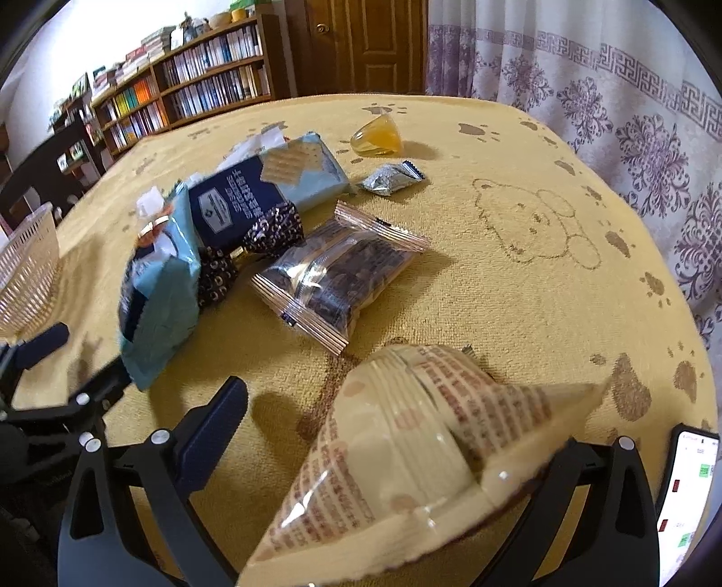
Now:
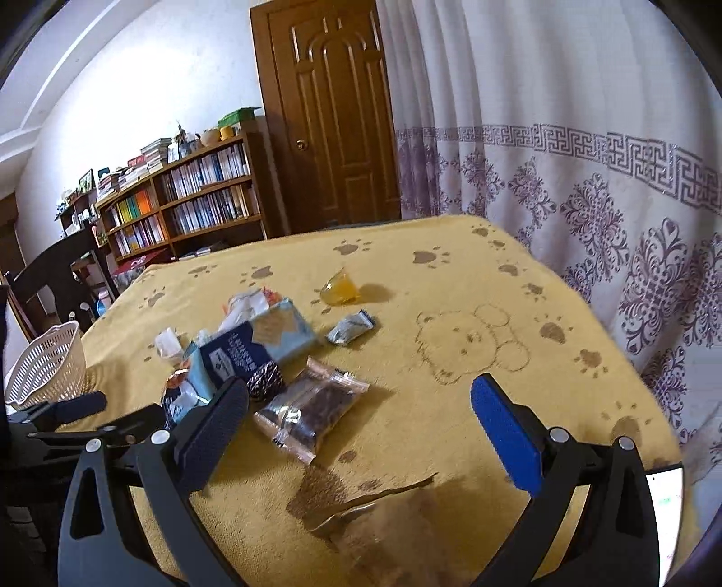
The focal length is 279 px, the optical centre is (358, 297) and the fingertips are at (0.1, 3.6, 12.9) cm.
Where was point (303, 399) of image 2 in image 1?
[331, 252]
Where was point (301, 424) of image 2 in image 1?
[328, 290]
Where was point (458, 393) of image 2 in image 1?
[533, 278]
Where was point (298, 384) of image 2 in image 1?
[322, 236]
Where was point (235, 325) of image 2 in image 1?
[239, 162]
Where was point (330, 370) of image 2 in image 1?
[369, 220]
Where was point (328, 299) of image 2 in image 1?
[360, 147]
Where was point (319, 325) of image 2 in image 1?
[349, 173]
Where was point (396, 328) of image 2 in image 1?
[448, 188]
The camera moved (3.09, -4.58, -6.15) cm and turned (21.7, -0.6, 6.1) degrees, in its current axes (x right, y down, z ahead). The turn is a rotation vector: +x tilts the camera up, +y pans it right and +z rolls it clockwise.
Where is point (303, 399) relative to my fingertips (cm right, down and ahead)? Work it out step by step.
In image 1: (331, 252)
Lens distortion: too large to triangulate
Depth ≈ 20.0 cm
Right of the camera ≈ -4.3 cm
Down from the camera ≈ 7.8 cm
From the fingertips = (right, down, depth) - fingertips = (-4.3, 7.8, 20.0) - (0.1, 3.6, 12.9) = (-4.4, 4.2, 7.1) cm
Would the fingertips close on that exact spot? no
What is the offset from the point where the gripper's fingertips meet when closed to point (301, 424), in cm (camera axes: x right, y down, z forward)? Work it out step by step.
In image 1: (328, 290)
Lens distortion: too large to triangulate
Depth ≈ 18.4 cm
Right of the camera ≈ -4.1 cm
Down from the camera ≈ 9.2 cm
From the fingertips = (right, down, depth) - fingertips = (-4.1, 9.2, 18.4) - (0.1, 3.6, 12.9) = (-4.2, 5.6, 5.5) cm
Would the fingertips close on that exact spot? no
